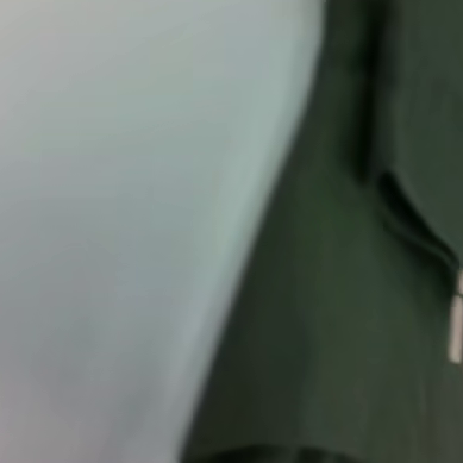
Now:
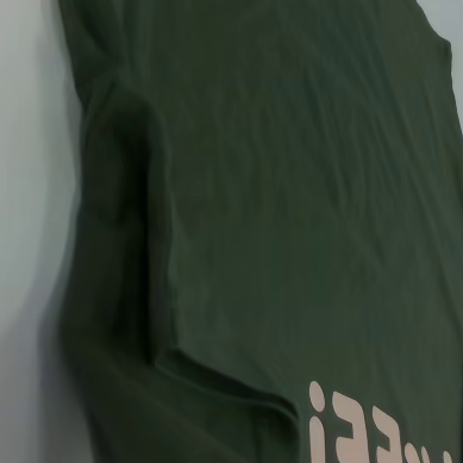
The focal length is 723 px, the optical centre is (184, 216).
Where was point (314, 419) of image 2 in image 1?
[458, 298]
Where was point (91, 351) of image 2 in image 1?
[322, 159]
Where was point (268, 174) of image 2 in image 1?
[453, 82]
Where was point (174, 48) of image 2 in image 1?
out of view
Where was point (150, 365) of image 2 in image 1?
[362, 187]
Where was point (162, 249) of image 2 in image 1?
[390, 93]
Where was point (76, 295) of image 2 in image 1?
[314, 116]
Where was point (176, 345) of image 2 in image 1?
[392, 167]
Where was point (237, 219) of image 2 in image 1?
[426, 109]
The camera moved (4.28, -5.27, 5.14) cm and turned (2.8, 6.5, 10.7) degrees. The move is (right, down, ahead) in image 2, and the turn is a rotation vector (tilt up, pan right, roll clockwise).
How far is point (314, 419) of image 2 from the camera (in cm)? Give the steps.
Same point in image 1: (458, 298)
Lens distortion: small
Corrected for the turn = (458, 298) rotated by (-2.8, -6.5, -10.7) degrees = (382, 287)
Disparity in y = 287 − 419 = -132 px
Pixels from centre = 287 − 216 = 71 px
Depth = (focal length × move down − pixels from centre × move ahead) / disparity = (723 × (-5.27) − 71 × 5.14) / (-132) = (-3810.21 − 364.94) / (-132) = -4175.15 / (-132) = 31.6 cm
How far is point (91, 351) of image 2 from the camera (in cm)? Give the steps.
Same point in image 1: (322, 159)
Lens distortion: small
Corrected for the turn = (322, 159) rotated by (-2.8, -6.5, -10.7) degrees = (229, 178)
Disparity in y = 178 − 351 = -173 px
Pixels from centre = 178 − 216 = -38 px
Depth = (focal length × move down − pixels from centre × move ahead) / disparity = (723 × (-5.27) − (-38) × 5.14) / (-173) = (-3810.21 − (-195.32)) / (-173) = -3614.89 / (-173) = 20.9 cm
